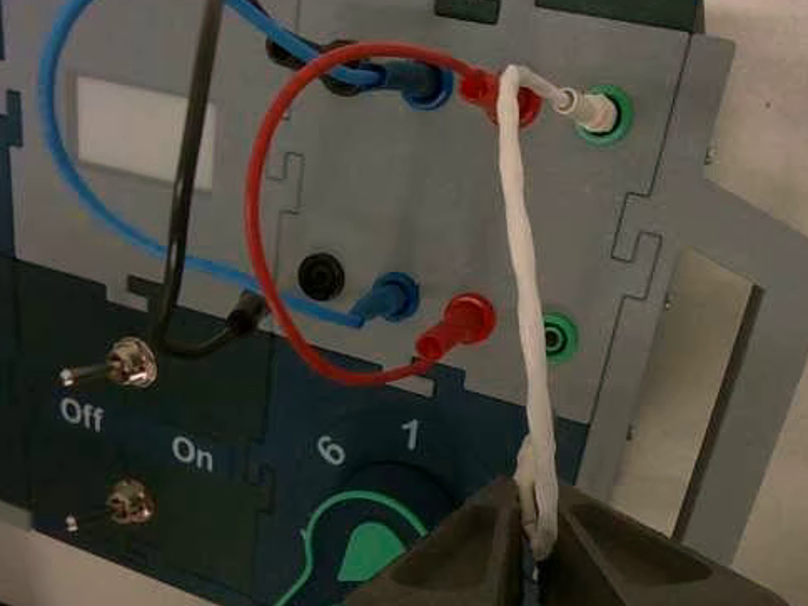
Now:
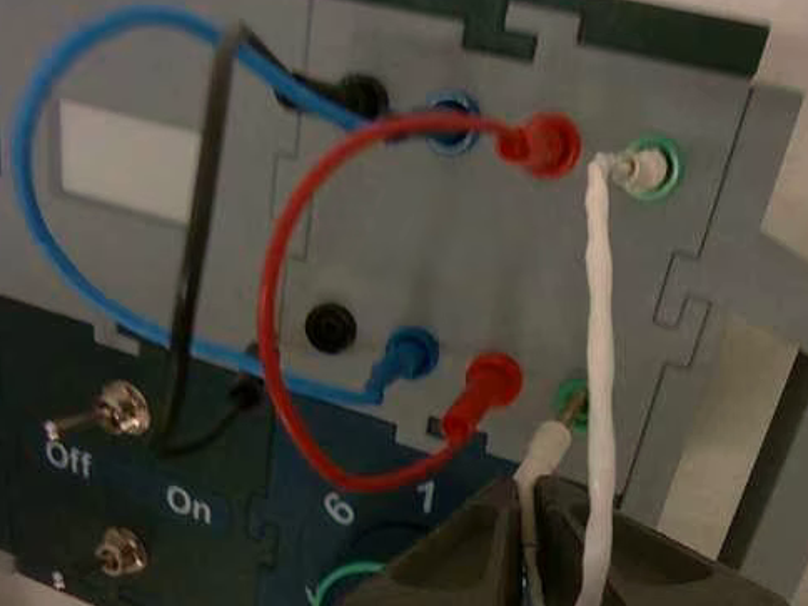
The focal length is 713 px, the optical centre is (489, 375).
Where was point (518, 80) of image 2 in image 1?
[484, 40]
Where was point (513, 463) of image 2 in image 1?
[489, 398]
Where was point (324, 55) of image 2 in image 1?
[313, 28]
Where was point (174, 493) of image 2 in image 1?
[179, 443]
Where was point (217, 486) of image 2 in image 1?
[218, 433]
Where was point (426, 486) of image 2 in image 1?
[411, 424]
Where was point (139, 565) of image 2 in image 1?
[146, 513]
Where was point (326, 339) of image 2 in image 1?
[317, 288]
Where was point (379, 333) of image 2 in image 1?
[365, 279]
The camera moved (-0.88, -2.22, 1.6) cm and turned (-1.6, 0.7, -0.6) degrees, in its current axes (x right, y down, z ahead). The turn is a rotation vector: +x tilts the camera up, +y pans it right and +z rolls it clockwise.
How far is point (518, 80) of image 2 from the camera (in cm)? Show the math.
In image 1: (484, 40)
Lens distortion: small
Without the rotation = (484, 40) rotated by (1.6, -0.7, 0.6) degrees = (479, 15)
Shift in y = 15 - 80 = -65 px
Pixels from centre = 15 - 375 = -360 px
Depth = (focal length * move down - pixels from centre * move ahead) / shift = (713 * (-2.22) - (-360) * 1.6) / (-65) = (-1582.86 - (-576)) / (-65) = -1006.86 / (-65) = 15.5 cm
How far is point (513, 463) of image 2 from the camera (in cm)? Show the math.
In image 1: (489, 398)
Lens distortion: small
Without the rotation = (489, 398) rotated by (1.6, -0.7, 0.6) degrees = (480, 378)
Shift in y = 378 - 463 = -85 px
Pixels from centre = 378 - 375 = 3 px
Depth = (focal length * move down - pixels from centre * move ahead) / shift = (713 * (-2.22) - 3 * 1.6) / (-85) = (-1582.86 - 4.8) / (-85) = -1587.66 / (-85) = 18.7 cm
